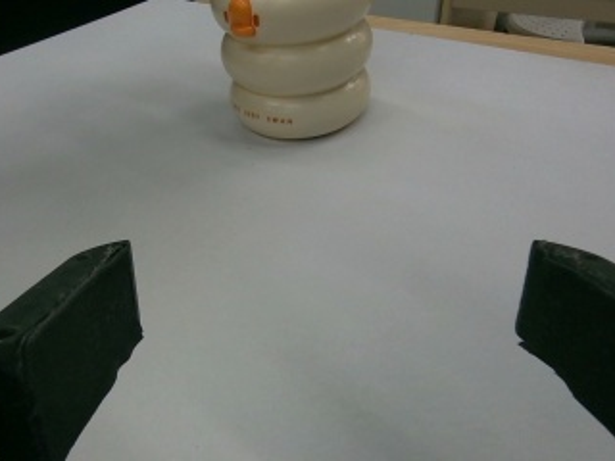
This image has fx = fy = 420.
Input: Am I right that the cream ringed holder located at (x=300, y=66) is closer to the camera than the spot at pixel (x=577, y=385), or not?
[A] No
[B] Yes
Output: [A] No
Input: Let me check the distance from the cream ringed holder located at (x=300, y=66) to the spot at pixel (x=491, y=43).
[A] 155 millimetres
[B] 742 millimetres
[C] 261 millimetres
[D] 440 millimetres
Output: [C] 261 millimetres
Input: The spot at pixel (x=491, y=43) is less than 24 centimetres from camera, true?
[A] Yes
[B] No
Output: [B] No
